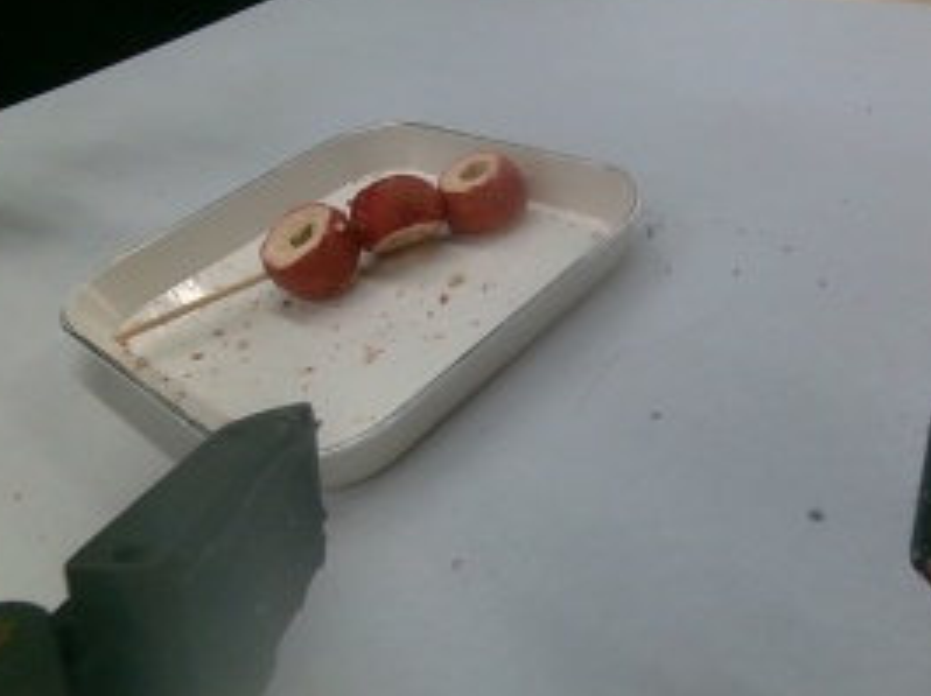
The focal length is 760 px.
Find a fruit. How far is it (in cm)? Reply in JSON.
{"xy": [484, 190], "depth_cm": 24.7}
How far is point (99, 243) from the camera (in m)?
0.316
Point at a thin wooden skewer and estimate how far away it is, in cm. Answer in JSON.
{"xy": [187, 309], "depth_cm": 24.4}
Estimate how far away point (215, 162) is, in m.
0.360
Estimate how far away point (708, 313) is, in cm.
21.5
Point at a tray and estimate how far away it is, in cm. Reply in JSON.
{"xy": [386, 351], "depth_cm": 22.0}
